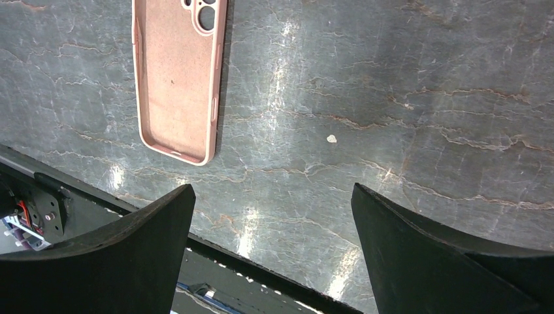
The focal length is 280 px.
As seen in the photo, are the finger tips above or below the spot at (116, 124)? Below
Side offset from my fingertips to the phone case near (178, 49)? Left by 7.5 cm
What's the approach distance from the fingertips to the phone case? 12.7 cm
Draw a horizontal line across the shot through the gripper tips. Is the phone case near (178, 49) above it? Yes
